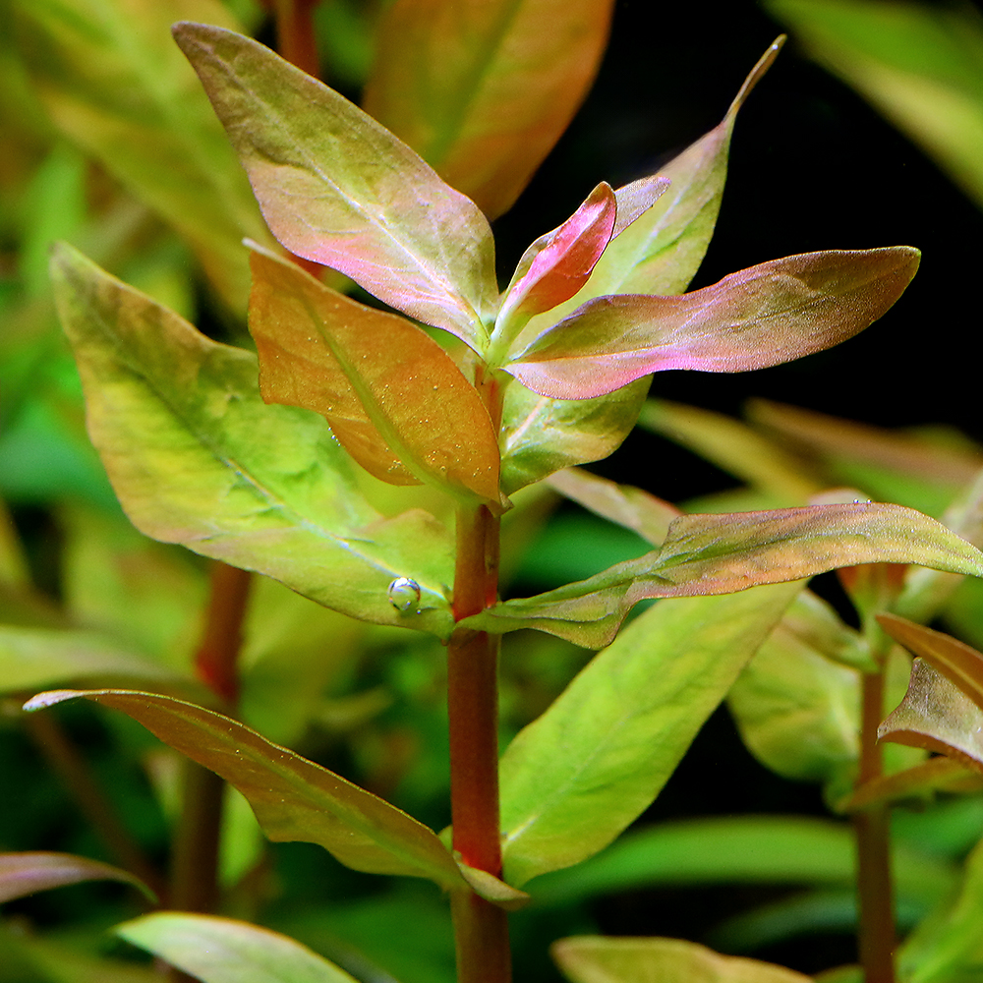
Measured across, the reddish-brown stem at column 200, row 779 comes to 4 mm.
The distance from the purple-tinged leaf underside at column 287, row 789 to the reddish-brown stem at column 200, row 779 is 63 mm.
